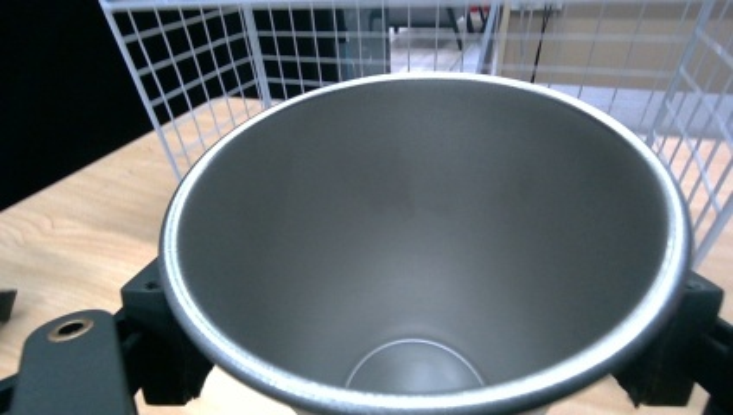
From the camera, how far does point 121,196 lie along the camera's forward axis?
425 millimetres

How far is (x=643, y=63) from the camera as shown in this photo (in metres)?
1.324

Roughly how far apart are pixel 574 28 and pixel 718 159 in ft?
4.392

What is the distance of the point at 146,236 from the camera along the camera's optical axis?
36.2 cm

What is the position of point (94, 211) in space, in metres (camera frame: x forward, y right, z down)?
(0.405, -0.295, 0.005)

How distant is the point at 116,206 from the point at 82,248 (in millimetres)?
66

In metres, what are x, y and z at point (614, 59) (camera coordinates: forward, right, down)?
(1.494, 0.997, -0.591)

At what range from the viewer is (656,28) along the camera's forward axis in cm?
126.7

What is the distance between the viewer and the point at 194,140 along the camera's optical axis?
0.526 meters

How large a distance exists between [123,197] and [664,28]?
1.631 m

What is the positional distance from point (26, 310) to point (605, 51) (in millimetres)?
1862

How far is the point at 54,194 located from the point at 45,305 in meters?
0.203

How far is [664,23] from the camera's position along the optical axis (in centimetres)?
124.6

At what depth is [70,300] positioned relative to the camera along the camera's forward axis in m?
0.303

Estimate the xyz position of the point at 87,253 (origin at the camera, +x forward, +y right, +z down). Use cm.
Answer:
(35.0, -26.1, 4.3)

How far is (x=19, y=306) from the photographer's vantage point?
303 mm

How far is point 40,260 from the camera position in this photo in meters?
0.348
